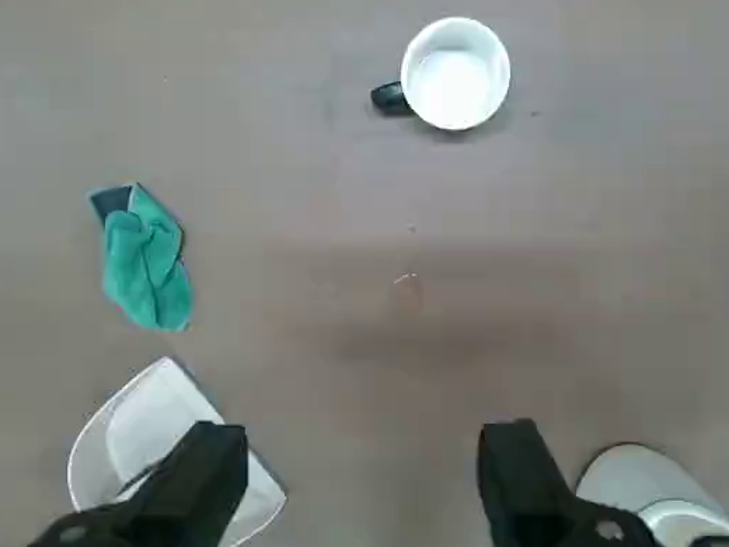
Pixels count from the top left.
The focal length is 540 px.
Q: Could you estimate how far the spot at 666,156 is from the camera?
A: 54.0 centimetres
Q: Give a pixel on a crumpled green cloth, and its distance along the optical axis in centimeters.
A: 143,264, 58.2 centimetres
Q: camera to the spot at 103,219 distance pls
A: 60.3 centimetres
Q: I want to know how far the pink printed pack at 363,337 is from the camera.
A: pink printed pack not visible
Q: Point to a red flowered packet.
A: not in view
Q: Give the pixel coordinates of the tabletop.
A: 620,255
